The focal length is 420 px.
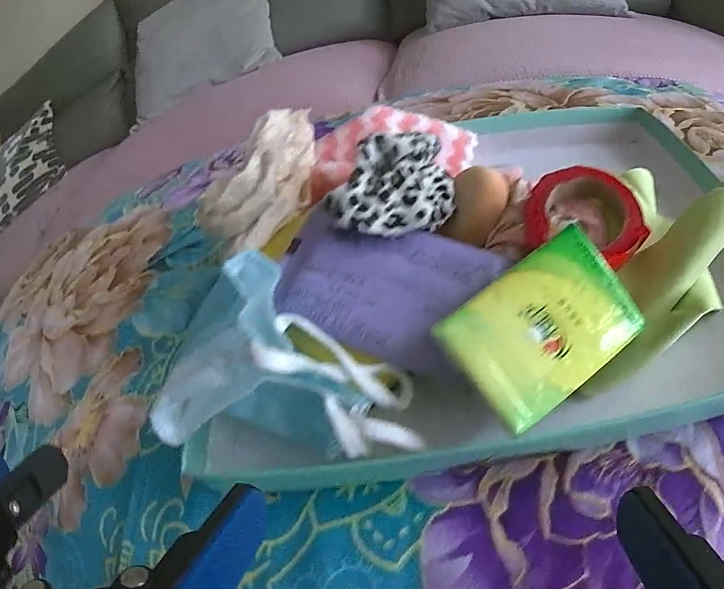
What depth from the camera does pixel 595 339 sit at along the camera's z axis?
12.4cm

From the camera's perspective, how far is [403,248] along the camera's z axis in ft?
0.572

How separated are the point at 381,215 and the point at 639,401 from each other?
5.10 inches

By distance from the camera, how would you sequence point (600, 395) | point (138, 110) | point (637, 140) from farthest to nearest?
1. point (138, 110)
2. point (637, 140)
3. point (600, 395)

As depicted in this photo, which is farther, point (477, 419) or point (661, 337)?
point (477, 419)

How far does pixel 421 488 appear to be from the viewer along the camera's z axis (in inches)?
5.96

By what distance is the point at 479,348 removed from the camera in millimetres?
127

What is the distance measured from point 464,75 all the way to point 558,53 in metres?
0.142

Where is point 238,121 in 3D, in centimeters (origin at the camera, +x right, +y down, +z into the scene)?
(-19.2, -26.3, 58.1)

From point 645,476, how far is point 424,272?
120 mm

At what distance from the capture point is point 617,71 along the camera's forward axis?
401mm

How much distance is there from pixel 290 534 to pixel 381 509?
42 millimetres

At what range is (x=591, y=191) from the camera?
0.169 meters

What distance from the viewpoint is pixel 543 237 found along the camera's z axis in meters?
0.161

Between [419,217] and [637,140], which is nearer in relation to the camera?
[419,217]

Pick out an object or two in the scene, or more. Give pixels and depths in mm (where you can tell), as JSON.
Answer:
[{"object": "blue face mask", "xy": [245, 360], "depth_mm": 134}, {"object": "cream lace cloth", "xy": [265, 175]}]

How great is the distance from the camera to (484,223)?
199 millimetres

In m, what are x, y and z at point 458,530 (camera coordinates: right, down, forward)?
(0.033, 0.086, 0.134)
